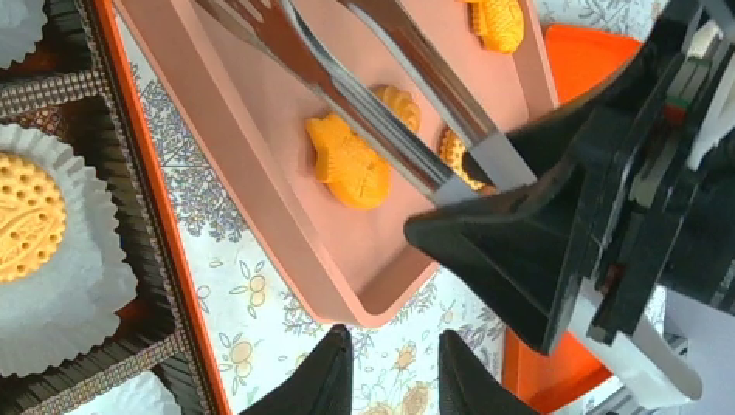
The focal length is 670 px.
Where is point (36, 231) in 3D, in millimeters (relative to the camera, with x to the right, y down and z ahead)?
(-122, 9, 254)

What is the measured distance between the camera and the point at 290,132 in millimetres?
331

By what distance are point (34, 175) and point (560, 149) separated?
200mm

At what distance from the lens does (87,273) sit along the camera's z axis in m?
0.272

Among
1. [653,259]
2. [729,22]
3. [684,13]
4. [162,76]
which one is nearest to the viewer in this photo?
[729,22]

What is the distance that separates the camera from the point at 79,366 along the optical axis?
9.89 inches

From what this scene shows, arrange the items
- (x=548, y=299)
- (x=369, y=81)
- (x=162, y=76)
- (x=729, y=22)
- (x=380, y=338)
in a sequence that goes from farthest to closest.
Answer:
1. (x=380, y=338)
2. (x=369, y=81)
3. (x=162, y=76)
4. (x=548, y=299)
5. (x=729, y=22)

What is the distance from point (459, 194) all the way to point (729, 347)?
71.1 cm

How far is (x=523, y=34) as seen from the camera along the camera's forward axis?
1.438 feet

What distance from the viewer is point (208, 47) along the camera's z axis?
27.4 cm

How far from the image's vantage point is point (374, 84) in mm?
368

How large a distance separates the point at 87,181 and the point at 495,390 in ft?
0.676

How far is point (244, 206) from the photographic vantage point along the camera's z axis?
336 mm

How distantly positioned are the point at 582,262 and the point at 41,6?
0.203 m

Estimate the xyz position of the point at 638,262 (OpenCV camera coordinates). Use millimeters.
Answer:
(84, 17, 201)

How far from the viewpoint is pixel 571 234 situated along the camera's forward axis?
0.650ft

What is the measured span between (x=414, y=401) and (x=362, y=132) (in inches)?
10.10

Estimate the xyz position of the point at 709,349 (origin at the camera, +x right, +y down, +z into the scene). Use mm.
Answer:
(441, 183, 821)

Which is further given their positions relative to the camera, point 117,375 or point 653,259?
point 117,375

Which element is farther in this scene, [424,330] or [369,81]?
[424,330]

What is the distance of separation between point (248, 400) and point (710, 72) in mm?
271

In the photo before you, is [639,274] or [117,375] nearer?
[639,274]

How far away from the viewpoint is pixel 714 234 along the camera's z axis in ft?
0.643
